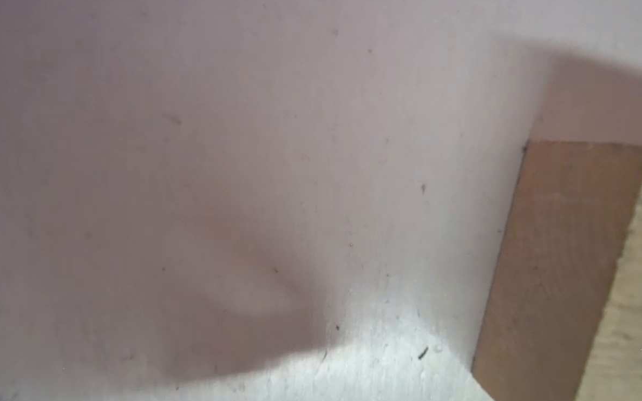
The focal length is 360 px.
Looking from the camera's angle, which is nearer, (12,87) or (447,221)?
(12,87)

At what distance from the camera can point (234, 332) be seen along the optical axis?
10.6cm

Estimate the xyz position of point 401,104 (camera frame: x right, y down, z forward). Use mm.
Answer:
(23, -25, 105)

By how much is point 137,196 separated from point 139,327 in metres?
0.034

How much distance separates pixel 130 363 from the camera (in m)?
0.101

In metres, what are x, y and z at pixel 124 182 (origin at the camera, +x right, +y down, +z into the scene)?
(-0.049, -0.004, 0.095)

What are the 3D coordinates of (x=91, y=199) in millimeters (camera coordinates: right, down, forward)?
(-57, 0, 94)

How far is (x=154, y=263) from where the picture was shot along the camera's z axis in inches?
3.89

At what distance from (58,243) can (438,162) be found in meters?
0.105

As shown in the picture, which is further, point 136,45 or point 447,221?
point 447,221

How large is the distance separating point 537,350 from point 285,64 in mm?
102

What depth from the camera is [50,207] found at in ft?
0.303

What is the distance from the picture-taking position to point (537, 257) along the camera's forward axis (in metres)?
0.104

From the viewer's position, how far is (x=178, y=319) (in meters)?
0.102

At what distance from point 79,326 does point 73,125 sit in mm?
49

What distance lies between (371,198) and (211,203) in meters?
0.045

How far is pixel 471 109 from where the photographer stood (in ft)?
0.358

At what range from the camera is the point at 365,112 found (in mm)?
103

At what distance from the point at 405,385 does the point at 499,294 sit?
0.043 meters

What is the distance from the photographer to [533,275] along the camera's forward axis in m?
0.104
